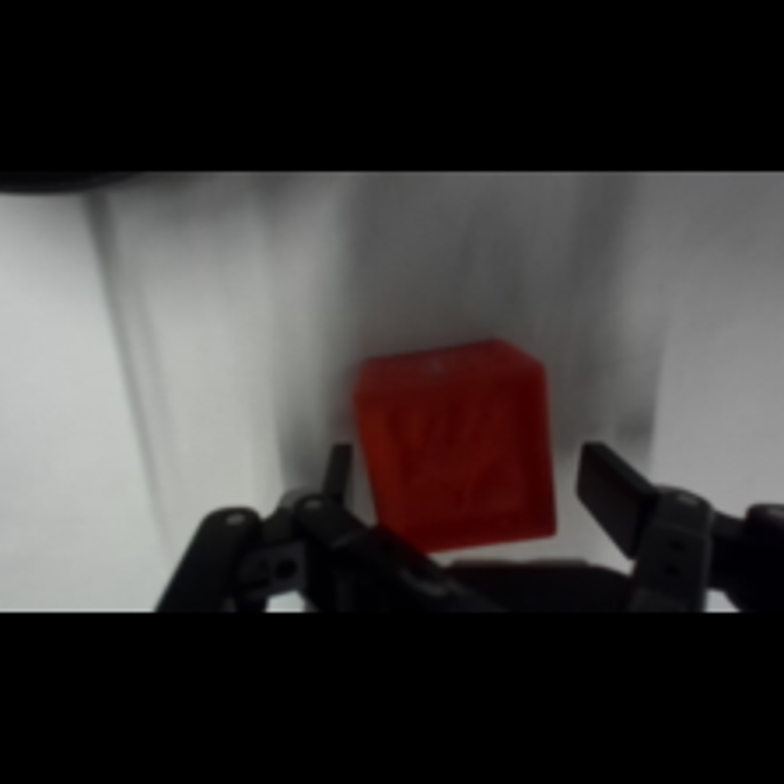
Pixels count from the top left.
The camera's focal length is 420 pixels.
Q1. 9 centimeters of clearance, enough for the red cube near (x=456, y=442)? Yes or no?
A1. yes

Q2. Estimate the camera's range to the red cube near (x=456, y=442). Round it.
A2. The red cube near (x=456, y=442) lies at roughly 13 centimeters from the camera.

